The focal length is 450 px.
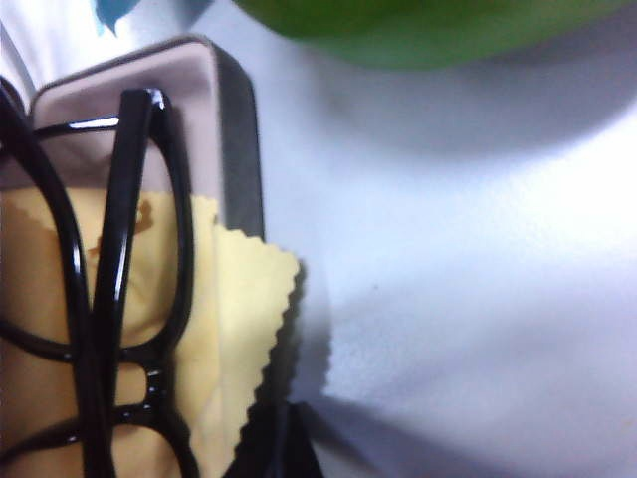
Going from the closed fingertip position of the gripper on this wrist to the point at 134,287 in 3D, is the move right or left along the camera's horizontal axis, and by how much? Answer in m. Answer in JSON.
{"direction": "left", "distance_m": 0.038}

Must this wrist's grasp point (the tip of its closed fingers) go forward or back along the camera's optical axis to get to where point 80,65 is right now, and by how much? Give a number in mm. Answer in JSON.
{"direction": "forward", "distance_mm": 50}

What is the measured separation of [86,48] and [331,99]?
92 mm

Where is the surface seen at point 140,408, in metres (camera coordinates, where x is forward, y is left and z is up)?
(0.106, 0.043, -0.040)

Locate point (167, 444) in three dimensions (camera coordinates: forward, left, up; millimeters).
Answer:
(104, 36, -47)

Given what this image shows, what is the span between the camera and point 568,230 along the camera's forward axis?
81 millimetres

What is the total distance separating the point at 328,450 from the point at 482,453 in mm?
33

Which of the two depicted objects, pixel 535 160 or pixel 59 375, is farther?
pixel 59 375

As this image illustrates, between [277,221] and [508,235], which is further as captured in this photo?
[277,221]

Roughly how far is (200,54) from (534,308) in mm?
87

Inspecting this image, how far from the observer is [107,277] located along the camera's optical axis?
9.1 centimetres

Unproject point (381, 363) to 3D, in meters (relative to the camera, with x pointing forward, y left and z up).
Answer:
(0.096, -0.012, -0.027)

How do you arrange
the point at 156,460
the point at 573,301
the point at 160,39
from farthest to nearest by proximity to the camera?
the point at 160,39 > the point at 156,460 > the point at 573,301

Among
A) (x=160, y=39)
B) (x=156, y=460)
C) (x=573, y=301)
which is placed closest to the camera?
(x=573, y=301)

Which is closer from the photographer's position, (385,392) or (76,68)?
(385,392)

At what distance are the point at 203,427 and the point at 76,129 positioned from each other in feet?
0.272

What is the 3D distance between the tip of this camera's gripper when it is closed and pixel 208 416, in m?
0.017

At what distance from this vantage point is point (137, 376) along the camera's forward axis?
0.107 metres

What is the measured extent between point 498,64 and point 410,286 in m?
0.046

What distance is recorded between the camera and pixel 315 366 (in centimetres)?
10.3

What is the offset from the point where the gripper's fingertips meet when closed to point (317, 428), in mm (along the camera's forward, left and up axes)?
(7, -7, -6)

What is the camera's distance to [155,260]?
0.111 metres

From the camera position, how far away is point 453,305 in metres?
0.089

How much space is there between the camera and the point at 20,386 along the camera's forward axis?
114 millimetres

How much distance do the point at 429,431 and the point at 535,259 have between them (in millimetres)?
40

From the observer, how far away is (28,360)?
0.115 meters

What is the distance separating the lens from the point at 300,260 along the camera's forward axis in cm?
10.6
